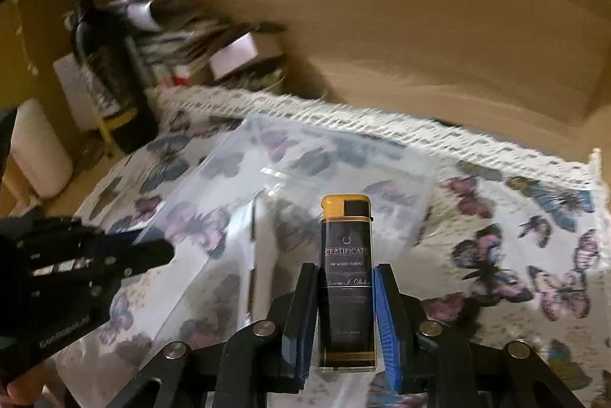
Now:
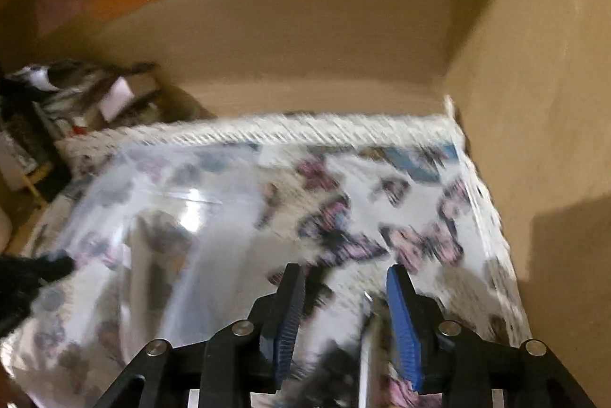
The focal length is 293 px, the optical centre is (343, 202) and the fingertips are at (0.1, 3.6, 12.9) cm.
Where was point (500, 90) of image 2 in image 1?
out of view
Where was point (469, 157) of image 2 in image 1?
[610, 214]
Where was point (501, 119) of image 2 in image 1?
out of view
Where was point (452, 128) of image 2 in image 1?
[594, 179]
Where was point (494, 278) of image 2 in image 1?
out of view
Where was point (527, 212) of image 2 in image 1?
out of view
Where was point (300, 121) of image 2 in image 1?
[448, 131]
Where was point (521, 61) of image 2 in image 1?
out of view
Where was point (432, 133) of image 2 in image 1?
[573, 177]
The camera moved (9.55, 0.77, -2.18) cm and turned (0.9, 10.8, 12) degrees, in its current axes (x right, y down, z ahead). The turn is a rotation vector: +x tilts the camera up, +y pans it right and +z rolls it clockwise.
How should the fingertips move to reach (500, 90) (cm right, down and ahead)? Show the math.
In image 1: out of view, so can't triangulate
Estimated depth ≈ 21.2 cm
Right of the camera ≈ 13.5 cm
Down from the camera ≈ -9.7 cm
From the fingertips = (right, down, depth) - fingertips = (13.5, -9.7, 21.2) - (0.1, 3.6, 12.9) = (13.4, -13.3, 8.3) cm
Between the fingers? no
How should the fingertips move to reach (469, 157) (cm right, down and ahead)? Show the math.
In image 1: (610, 214)
Lens distortion: too large to triangulate
Estimated depth ≈ 28.2 cm
Right of the camera ≈ 13.1 cm
Down from the camera ≈ -4.7 cm
From the fingertips = (right, down, depth) - fingertips = (13.1, -4.7, 28.2) - (0.1, 3.6, 12.9) = (13.0, -8.3, 15.3) cm
Between the fingers? no
